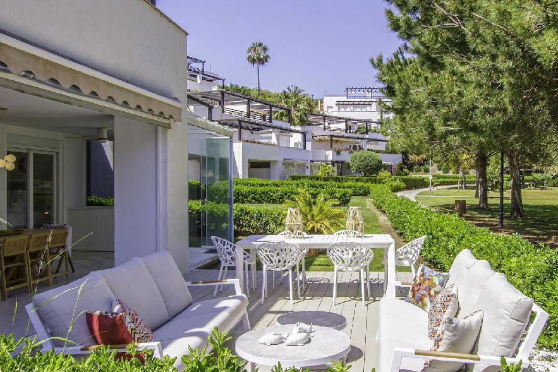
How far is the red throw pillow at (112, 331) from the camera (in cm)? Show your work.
Opposite edges: (85, 314), (133, 341)
Actual size ≈ 38.8 cm
Apparent size = √((133 − 85)² + (341 − 314)²) = 55 px
Focal length ≈ 500 px
Distance = focal length × actual size ÷ apparent size = 500 × 38.8 ÷ 55 = 352.7 cm
